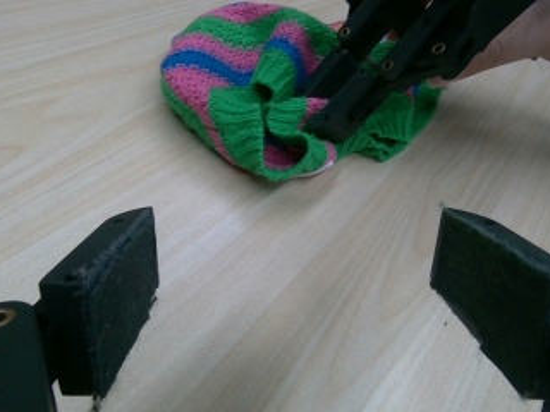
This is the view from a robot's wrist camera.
If you measured from the camera, would the point at (19,227) or the point at (408,199) be closer?
Options: the point at (19,227) | the point at (408,199)
-> the point at (19,227)
Depth ordering question: the point at (353,145) in front of the point at (191,330) relative to the camera?
Options: No | Yes
-> No
How far back from the lens is the point at (133,169)?
Options: 17.4 centimeters | 8.7 centimeters
-> 17.4 centimeters
Camera-to-point at (521,369) range?
Options: 6.2 centimeters | 3.4 centimeters | 11.4 centimeters | 1.9 centimeters
-> 6.2 centimeters
distance from camera to the point at (538,90)?
Options: 68.7 centimeters | 33.3 centimeters | 16.1 centimeters
-> 33.3 centimeters
